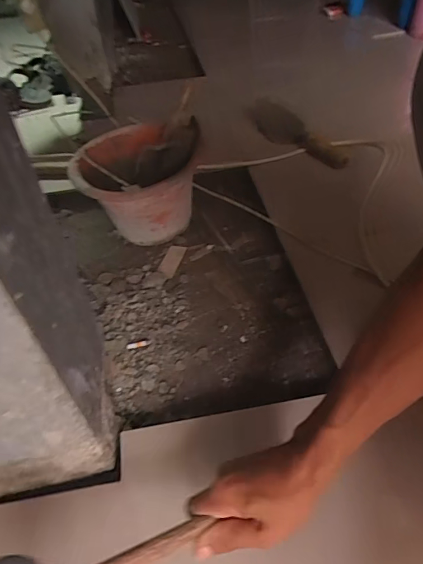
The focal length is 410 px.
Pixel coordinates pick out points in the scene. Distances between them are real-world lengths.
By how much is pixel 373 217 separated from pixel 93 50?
817 millimetres

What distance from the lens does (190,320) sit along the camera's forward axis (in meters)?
0.678

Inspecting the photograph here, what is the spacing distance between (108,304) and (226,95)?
813 millimetres

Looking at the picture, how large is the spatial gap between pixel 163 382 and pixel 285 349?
7.45 inches

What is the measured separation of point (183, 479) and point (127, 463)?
70 mm

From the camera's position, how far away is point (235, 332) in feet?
2.142

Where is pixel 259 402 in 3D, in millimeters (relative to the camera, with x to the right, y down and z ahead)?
(69, 172, 589)

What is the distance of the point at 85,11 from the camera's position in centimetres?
97.2

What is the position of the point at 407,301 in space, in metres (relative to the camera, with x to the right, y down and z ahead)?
(0.152, 0.015, 0.318)

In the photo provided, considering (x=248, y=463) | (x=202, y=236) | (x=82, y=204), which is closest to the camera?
(x=248, y=463)

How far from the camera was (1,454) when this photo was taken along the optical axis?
1.222 feet

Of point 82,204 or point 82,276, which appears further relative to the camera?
point 82,204

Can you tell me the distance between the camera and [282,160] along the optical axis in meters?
0.924

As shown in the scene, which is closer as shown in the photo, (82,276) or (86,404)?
(86,404)

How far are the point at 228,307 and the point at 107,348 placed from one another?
0.206 metres

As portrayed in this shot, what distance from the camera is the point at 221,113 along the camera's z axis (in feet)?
4.169

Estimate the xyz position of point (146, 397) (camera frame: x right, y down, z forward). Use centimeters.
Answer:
(-9.2, 16.4, 58.2)

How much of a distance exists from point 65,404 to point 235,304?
403 millimetres

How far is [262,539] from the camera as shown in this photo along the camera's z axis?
353 millimetres

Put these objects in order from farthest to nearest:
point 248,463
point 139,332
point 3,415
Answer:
point 139,332
point 248,463
point 3,415

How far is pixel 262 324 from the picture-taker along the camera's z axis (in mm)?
663

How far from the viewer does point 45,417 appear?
0.336 metres

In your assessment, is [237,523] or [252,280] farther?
[252,280]
